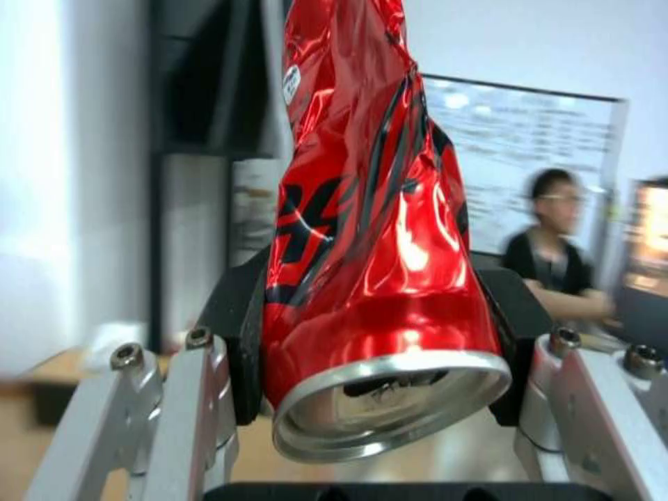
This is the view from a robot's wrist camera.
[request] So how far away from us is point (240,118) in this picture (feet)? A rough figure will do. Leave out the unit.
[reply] 3
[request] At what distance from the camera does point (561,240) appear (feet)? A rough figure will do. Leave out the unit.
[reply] 5
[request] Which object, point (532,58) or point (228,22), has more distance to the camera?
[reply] point (532,58)
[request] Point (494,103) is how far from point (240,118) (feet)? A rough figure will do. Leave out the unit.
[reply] 6
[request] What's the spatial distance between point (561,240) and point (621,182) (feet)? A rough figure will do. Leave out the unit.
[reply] 4
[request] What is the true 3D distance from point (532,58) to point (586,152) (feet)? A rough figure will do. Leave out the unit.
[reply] 2
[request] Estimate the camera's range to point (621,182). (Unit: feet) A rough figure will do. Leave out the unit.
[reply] 8
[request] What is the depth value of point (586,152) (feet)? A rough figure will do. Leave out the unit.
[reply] 7
